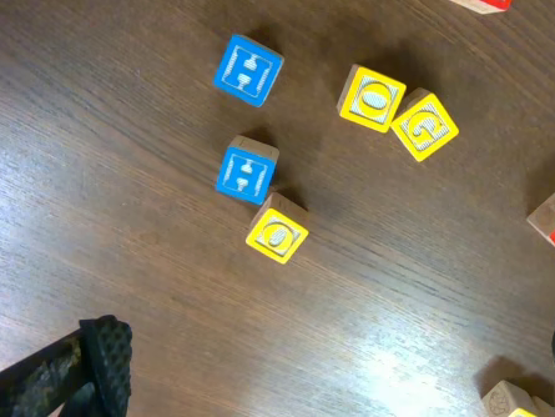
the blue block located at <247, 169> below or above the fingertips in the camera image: Above.
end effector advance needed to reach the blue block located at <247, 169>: 15.4cm.
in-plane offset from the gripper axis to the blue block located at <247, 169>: Left by 4.9cm; down by 2.2cm.
